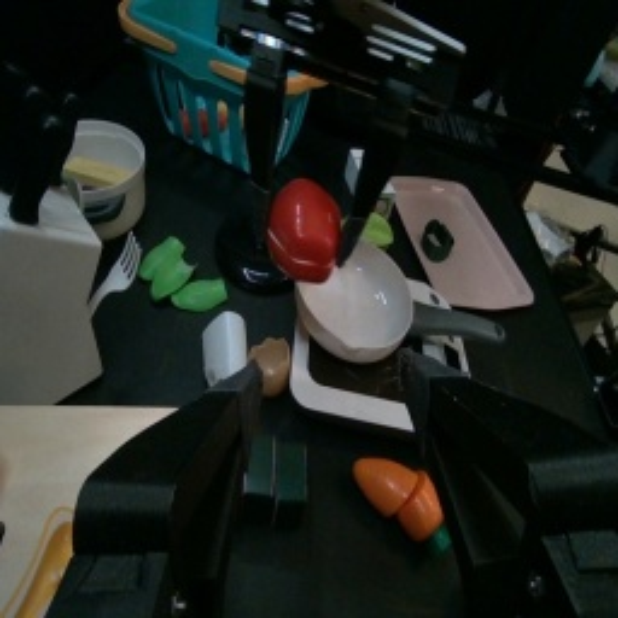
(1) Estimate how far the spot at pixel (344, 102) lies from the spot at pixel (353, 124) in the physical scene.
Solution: ~1.3 inches.
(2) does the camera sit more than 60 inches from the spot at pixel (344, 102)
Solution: No.
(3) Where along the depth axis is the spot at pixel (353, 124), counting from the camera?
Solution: ~26.9 inches.
